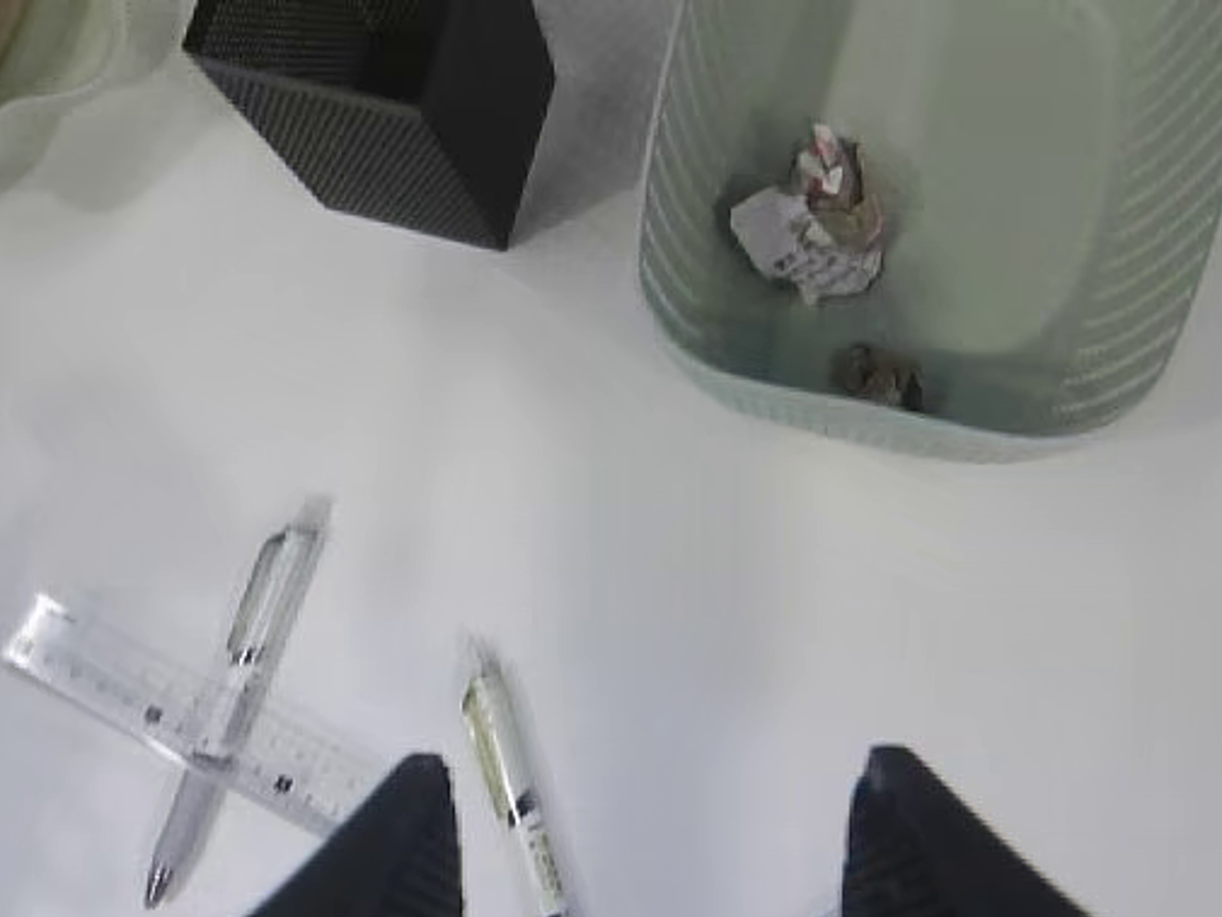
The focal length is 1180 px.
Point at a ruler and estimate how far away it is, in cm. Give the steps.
Pixel: (310, 780)
Edges: (169, 761), (208, 683)
Size in pixels = √((208 − 169)² + (761 − 683)²) = 87 px
Physical size ≈ 3.1 cm
Distance from the camera = focal length × physical size ÷ size in pixels = 1180 × 3.1 ÷ 87 = 42.0 cm
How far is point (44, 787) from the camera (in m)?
0.419
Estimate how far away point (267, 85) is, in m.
0.339
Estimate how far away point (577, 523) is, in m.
0.414
